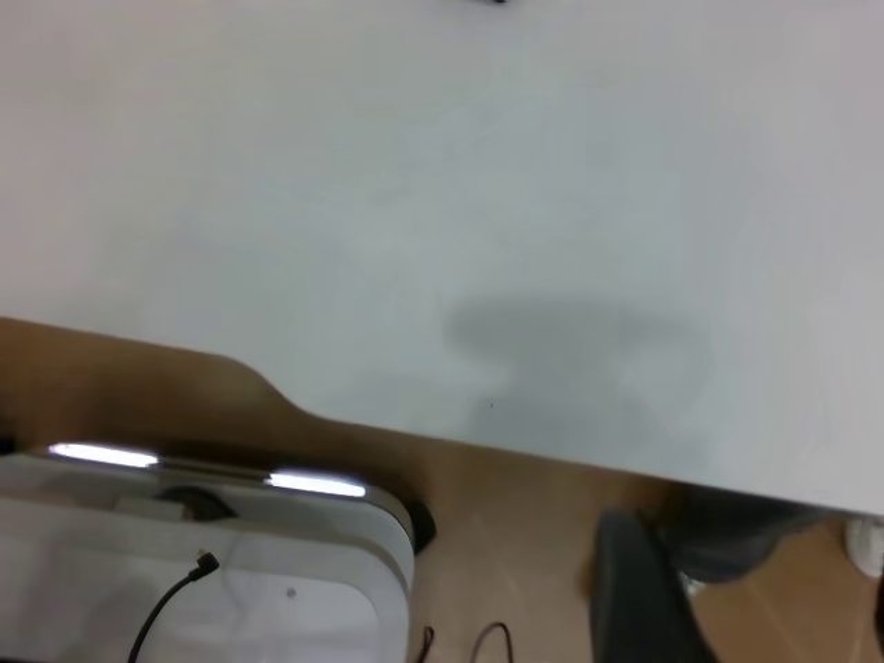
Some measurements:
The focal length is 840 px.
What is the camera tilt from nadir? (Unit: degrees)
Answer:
2
